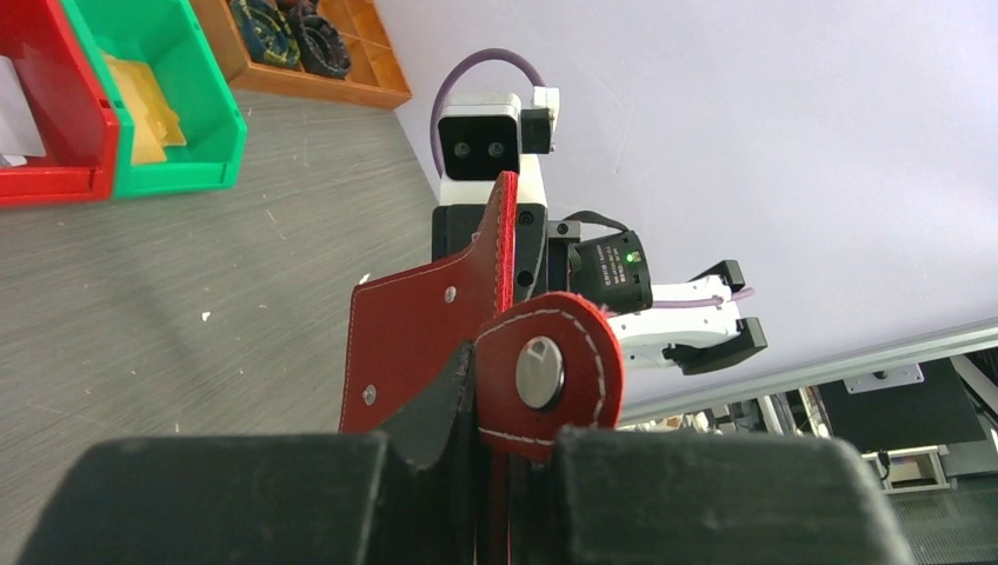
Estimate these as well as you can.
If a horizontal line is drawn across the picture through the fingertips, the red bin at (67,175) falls above it.
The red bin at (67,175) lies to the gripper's left.
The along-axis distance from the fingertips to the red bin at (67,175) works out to 221 mm.
